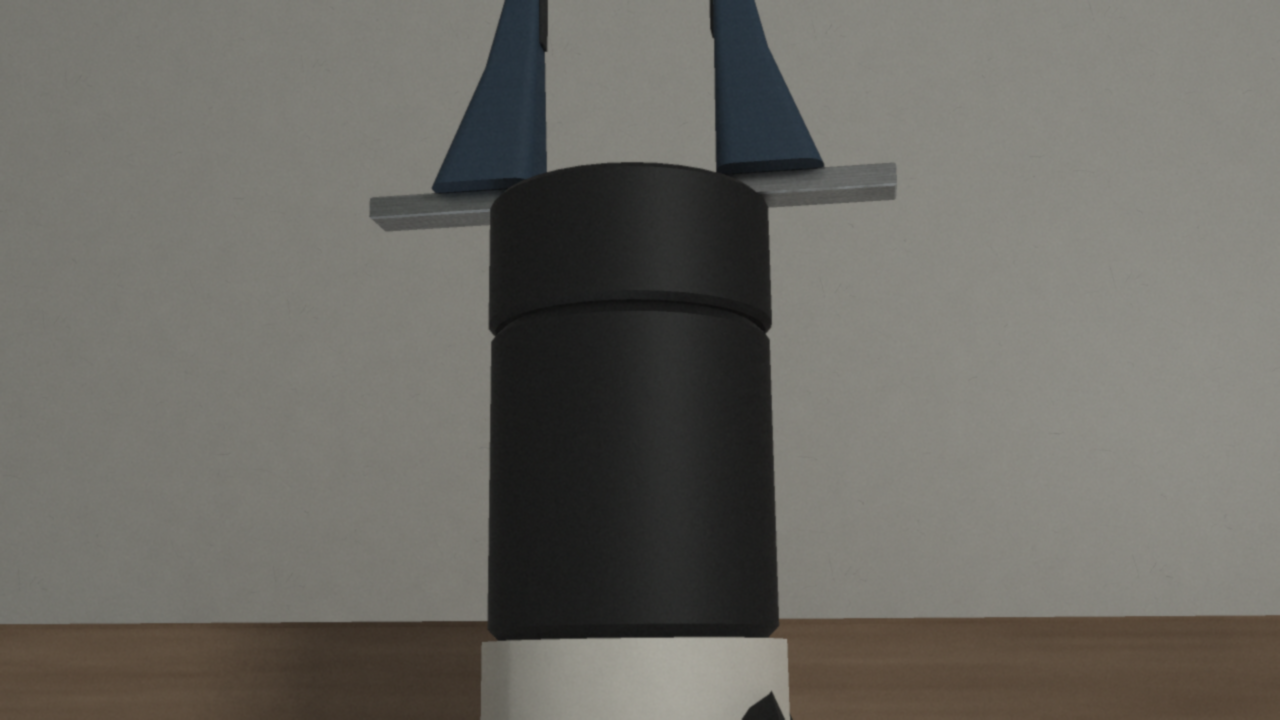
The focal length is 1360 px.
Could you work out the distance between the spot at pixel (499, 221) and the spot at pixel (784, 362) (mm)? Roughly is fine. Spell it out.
Eight hundred seventy millimetres.
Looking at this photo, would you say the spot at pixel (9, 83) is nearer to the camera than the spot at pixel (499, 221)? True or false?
False.
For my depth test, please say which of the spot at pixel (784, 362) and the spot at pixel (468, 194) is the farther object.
The spot at pixel (784, 362).
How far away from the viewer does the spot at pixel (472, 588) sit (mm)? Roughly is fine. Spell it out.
One thousand one hundred eighty-one millimetres.
